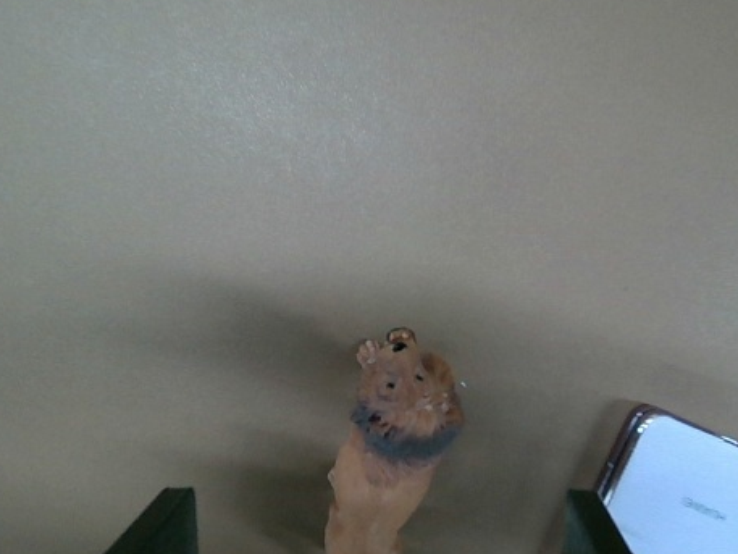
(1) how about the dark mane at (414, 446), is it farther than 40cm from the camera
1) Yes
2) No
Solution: 2
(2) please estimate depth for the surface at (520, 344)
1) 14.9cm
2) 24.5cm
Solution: 2
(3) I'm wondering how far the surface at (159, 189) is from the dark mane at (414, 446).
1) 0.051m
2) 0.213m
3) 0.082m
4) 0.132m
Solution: 4
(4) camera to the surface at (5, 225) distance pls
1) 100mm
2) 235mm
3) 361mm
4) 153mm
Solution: 2
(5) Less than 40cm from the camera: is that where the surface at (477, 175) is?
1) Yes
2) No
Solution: 1
